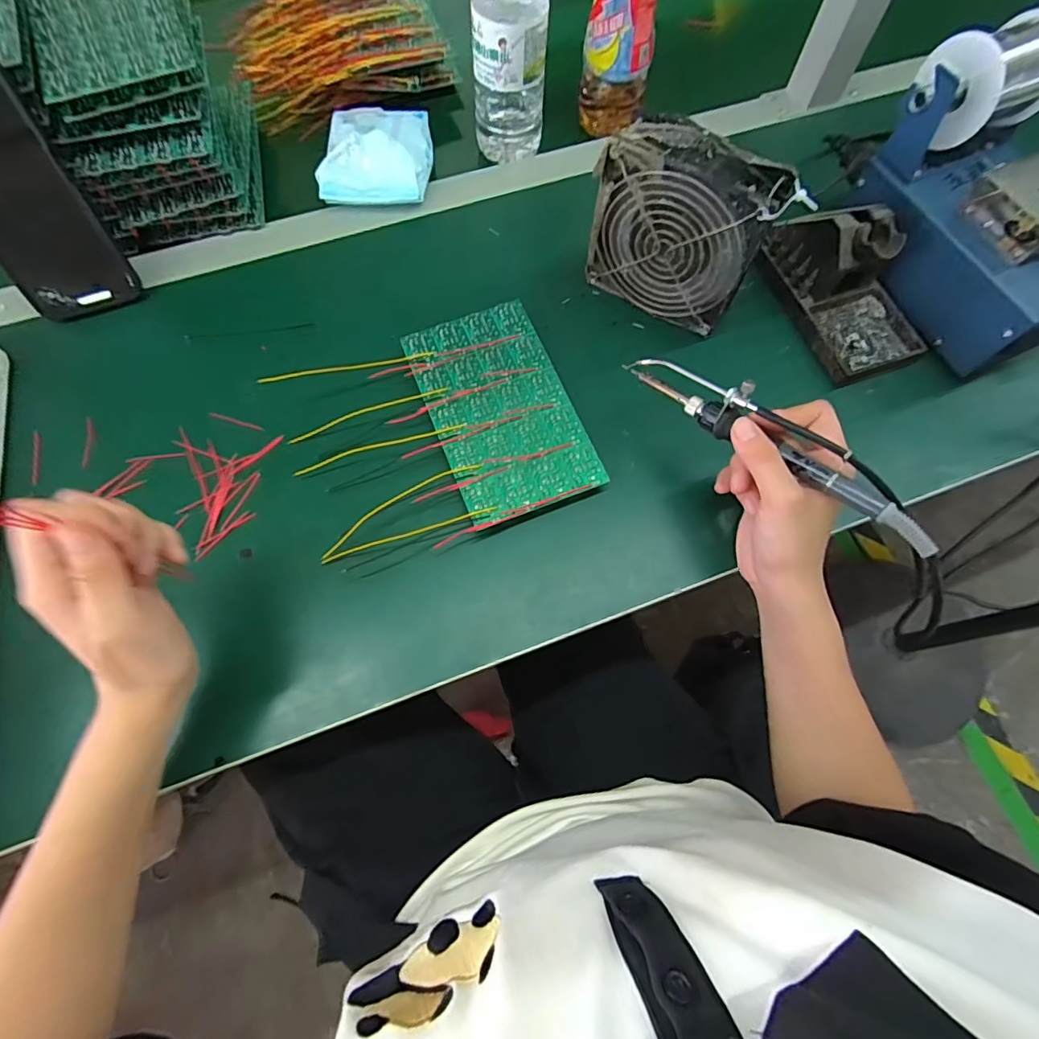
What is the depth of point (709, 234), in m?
0.366
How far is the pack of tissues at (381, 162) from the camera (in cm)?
47.0
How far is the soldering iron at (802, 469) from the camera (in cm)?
31.4
